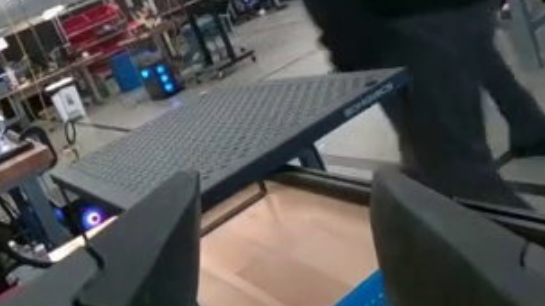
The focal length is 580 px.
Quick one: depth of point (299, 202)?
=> The camera sees point (299, 202) at a depth of 0.70 m.
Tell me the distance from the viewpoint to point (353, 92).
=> The depth at point (353, 92) is 0.44 m.
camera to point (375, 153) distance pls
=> The distance between the lens and point (375, 153) is 2.85 m.
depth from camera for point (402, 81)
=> Point (402, 81) lies at roughly 0.45 m from the camera.
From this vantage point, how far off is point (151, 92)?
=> From the viewpoint of this photo, point (151, 92) is 4.66 m away.
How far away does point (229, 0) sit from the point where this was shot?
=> From the viewpoint of this photo, point (229, 0) is 4.74 m away.
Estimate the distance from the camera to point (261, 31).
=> Point (261, 31) appears at a camera distance of 4.95 m.
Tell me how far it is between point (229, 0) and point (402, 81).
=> Point (229, 0) and point (402, 81) are 4.48 m apart.
